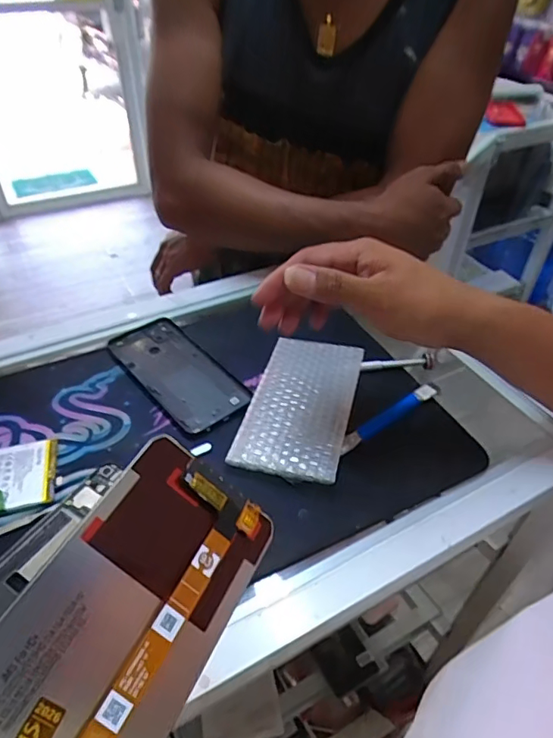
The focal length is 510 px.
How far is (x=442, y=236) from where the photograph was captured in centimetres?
59.7

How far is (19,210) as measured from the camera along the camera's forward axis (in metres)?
2.364

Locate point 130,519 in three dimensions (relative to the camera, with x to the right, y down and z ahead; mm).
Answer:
(-58, 60, 203)

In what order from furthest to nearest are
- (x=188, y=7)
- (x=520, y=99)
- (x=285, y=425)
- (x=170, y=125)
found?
(x=520, y=99) → (x=170, y=125) → (x=188, y=7) → (x=285, y=425)

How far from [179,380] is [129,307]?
1787 mm

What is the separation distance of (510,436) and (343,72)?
45.7 cm

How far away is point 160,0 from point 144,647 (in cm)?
56.8

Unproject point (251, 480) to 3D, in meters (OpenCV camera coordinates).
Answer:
(-0.020, 0.090, 0.407)

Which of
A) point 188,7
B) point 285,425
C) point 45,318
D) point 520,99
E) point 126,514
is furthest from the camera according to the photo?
point 45,318

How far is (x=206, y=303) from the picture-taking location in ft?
1.933

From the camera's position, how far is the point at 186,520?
0.214 m

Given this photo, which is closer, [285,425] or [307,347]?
[285,425]

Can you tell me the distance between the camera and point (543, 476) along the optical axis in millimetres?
418

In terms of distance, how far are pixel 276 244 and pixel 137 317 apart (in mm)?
1704

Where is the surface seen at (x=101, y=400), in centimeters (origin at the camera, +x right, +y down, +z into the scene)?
(-16.3, 2.9, 47.1)

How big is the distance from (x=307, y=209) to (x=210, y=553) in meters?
0.438

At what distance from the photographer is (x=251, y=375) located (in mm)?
496

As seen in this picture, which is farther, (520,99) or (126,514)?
(520,99)

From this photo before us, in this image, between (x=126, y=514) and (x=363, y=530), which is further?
(x=363, y=530)

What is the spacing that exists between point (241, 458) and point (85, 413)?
15.6 centimetres

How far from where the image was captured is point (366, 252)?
35.2cm

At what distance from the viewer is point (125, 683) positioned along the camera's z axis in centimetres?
17.3

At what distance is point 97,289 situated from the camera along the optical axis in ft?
6.862
